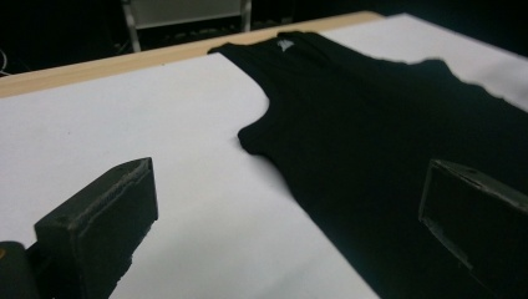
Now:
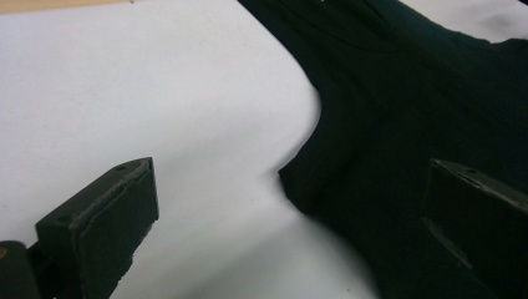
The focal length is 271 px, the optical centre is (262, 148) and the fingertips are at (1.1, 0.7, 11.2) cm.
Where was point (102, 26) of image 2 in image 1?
[145, 78]
